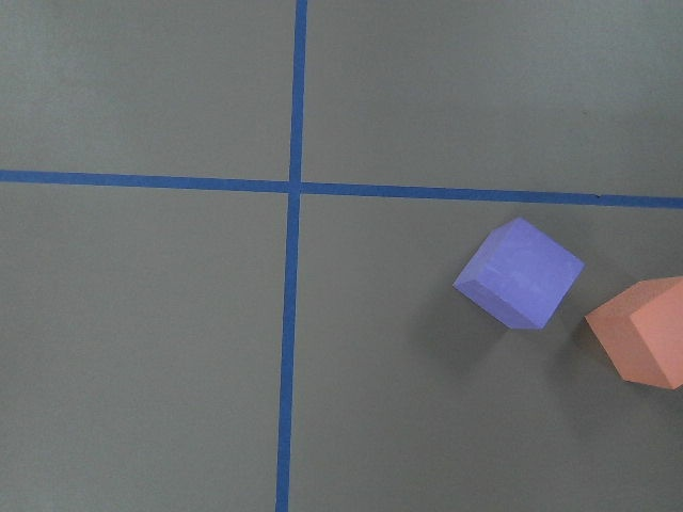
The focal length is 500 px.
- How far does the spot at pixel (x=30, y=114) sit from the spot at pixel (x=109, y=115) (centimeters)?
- 6.5 centimeters
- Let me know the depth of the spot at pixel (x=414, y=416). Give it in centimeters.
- 40.1 centimeters
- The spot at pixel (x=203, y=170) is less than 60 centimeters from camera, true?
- Yes
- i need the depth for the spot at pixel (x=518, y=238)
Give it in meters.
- 0.364 meters
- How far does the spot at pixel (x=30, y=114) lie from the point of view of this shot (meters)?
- 0.414 meters
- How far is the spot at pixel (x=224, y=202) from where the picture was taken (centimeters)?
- 41.4 centimeters
